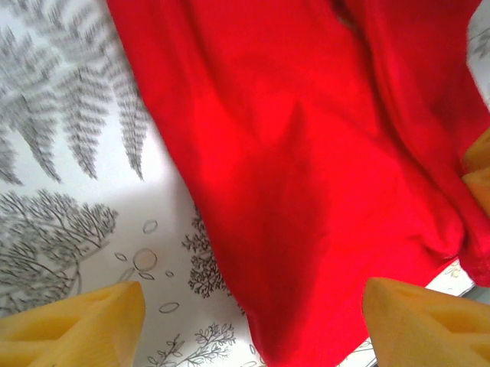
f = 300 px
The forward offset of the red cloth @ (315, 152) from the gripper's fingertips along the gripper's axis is 0.046 meters.
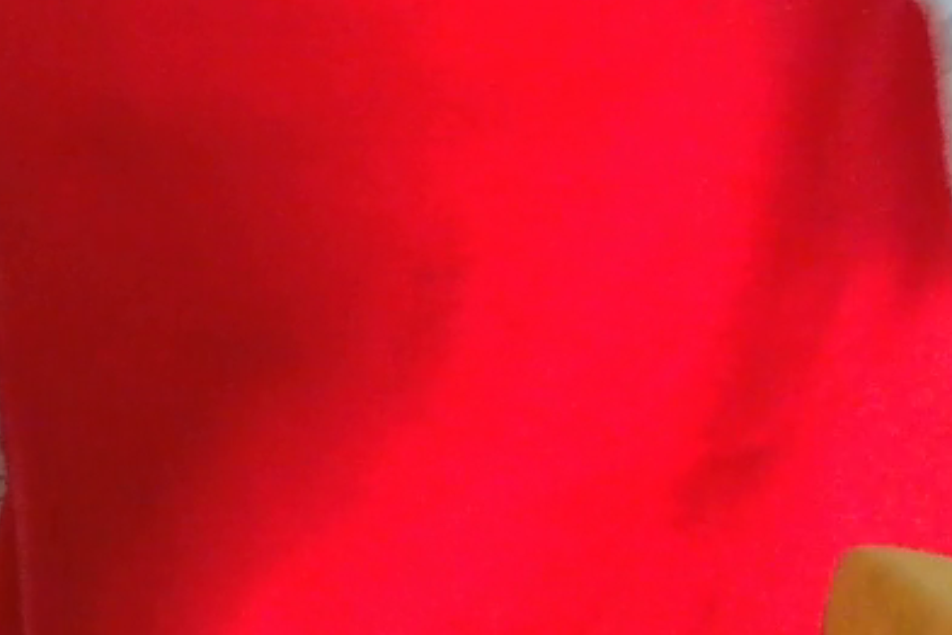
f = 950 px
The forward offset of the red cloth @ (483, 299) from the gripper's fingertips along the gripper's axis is 0.076 meters.
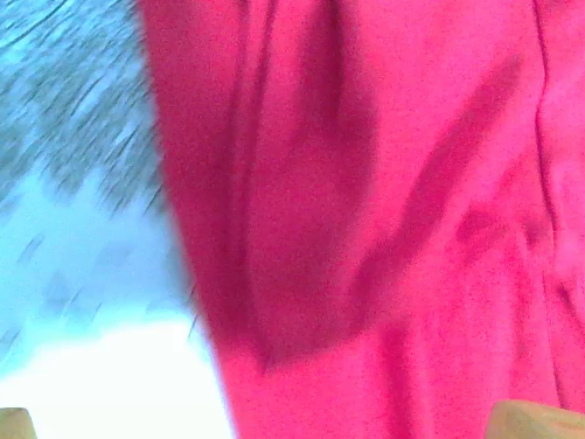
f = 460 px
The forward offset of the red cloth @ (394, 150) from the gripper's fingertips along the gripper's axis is 0.076 meters.
